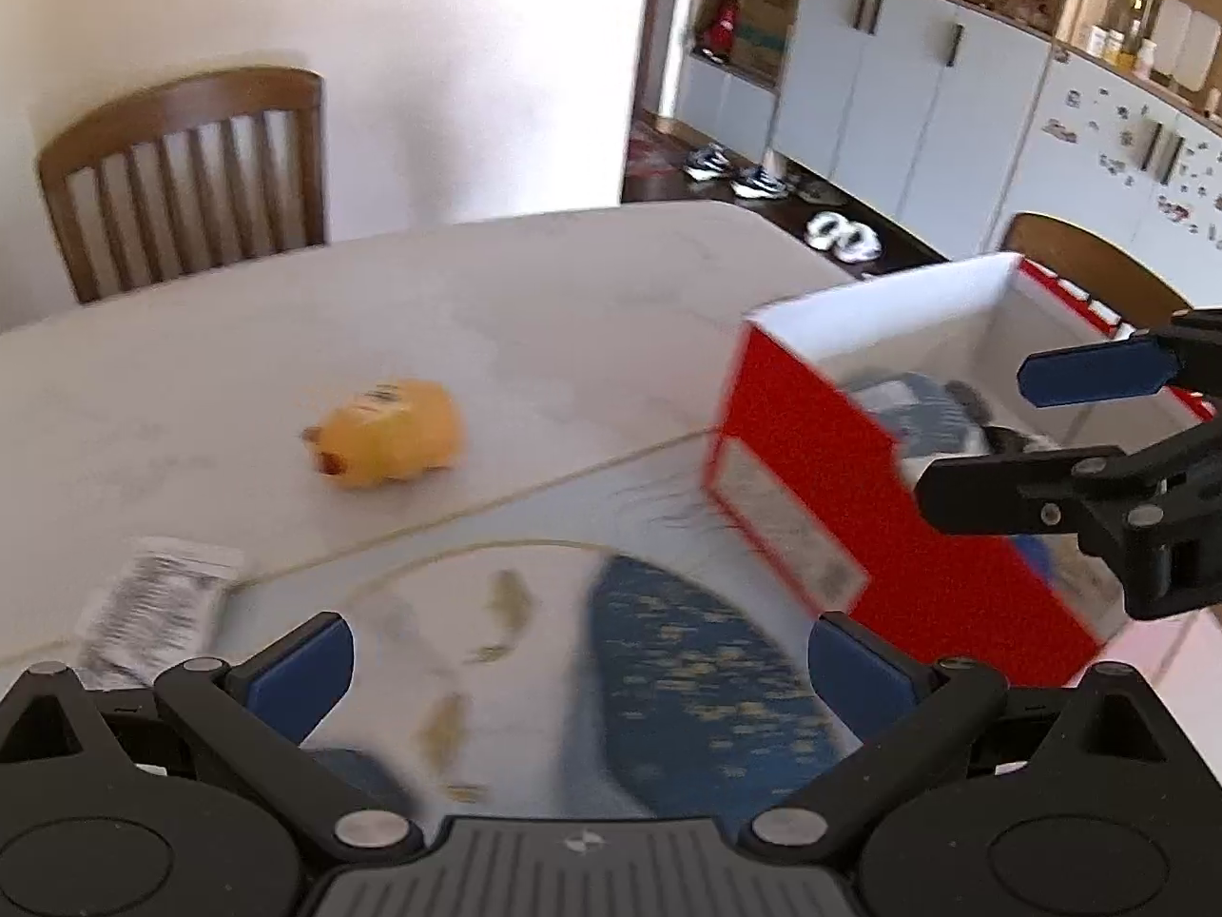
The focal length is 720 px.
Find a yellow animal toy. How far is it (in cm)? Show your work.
Pixel: (401, 430)
Edge pixels: (315, 460), (456, 410)
Span in pixels = sqrt((456 - 315)^2 + (460 - 410)^2) = 150 px
True span ≈ 7.5 cm
Depth = focal length * true span / span in pixels = 720 * 7.5 / 150 = 36.0 cm
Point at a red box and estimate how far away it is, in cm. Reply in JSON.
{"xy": [804, 469], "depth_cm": 29.8}
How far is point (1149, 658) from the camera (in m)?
0.308
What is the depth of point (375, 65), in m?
0.992
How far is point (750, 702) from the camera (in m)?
0.287
